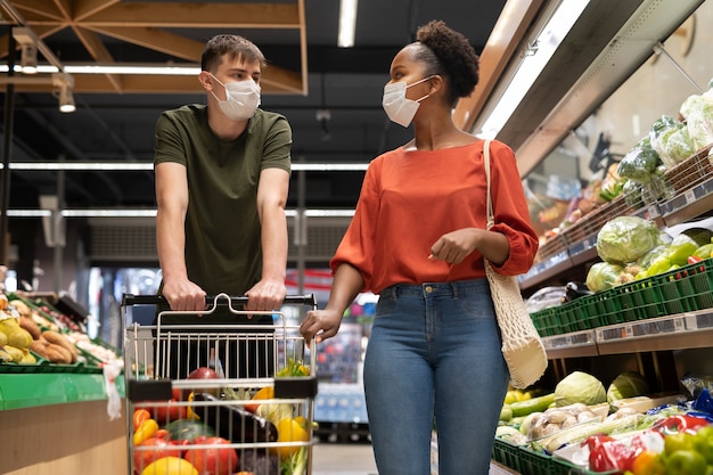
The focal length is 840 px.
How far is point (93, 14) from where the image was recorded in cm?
657

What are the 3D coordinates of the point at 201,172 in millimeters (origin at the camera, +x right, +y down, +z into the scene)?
(-484, -202, 2607)

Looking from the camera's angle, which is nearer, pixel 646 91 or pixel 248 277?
pixel 248 277

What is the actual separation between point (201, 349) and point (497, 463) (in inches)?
58.0

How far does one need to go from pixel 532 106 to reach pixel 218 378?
293 centimetres

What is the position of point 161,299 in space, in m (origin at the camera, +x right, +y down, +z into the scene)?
(-0.50, 0.16, 2.16)

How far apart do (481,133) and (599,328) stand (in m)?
1.93

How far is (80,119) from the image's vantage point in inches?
553

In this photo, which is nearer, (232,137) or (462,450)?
(462,450)

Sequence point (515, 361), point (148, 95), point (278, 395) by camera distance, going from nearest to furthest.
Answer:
point (278, 395), point (515, 361), point (148, 95)

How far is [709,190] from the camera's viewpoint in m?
2.71

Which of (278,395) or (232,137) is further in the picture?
(232,137)

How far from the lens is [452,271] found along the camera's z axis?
2.17 meters

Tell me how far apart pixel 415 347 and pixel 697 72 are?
8.42ft

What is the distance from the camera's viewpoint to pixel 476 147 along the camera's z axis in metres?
2.29

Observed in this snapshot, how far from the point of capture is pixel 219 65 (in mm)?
2676

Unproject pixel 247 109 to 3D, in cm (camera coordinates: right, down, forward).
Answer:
(-34, -39, 259)

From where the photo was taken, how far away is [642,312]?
2787mm

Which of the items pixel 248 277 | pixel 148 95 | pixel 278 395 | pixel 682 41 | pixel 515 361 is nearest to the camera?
pixel 278 395

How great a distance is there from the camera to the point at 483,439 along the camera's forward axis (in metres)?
2.08

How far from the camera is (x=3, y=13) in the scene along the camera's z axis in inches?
242

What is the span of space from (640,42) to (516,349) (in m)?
2.49

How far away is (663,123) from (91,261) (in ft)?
50.5
